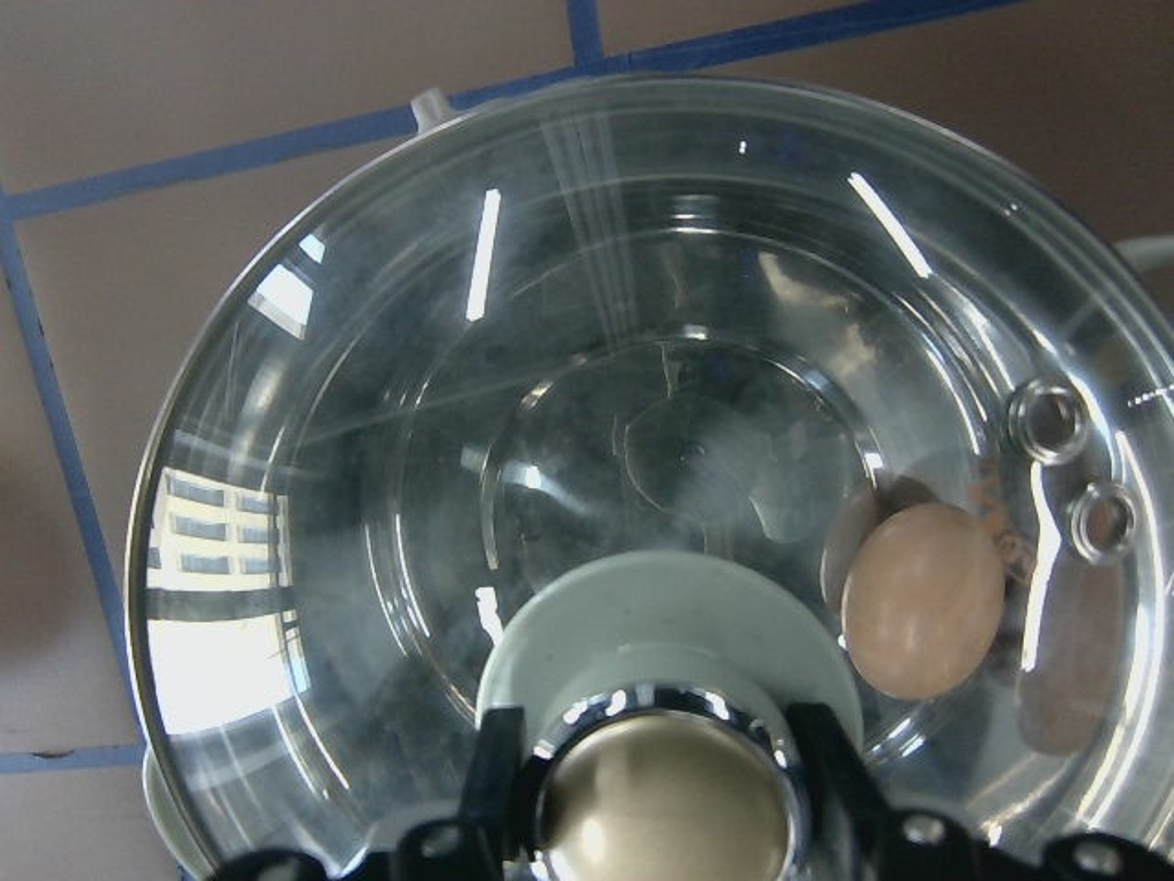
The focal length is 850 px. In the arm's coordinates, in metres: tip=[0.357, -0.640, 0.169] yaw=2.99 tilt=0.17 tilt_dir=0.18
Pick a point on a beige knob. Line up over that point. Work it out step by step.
Beige knob: at (657, 797)
Where the gripper would land: (655, 753)
Gap right in the image: about 0.003 m
Gap up in the image: about 0.009 m (measured in the arm's xy plane; from this camera angle, the point appears below the landing spot)
Image right, in the arm's axes = (cos(yaw), sin(yaw)) = (cos(2.99), sin(2.99)) = (-0.989, 0.151)
Image up, in the arm's axes = (-sin(yaw), cos(yaw)) = (-0.151, -0.989)
Move = gap right * image right + gap up * image up = 0.003 * (-0.989, 0.151) + 0.009 * (-0.151, -0.989) = (-0.004, -0.008) m
Goal = tip + move = (0.357, -0.640) + (-0.004, -0.008) = (0.353, -0.648) m
Length of the move = sqrt((-0.004)^2 + (-0.008)^2) = 0.009 m
Lined up before moving (within 0.02 m)? 0.009 < 0.02, so yes
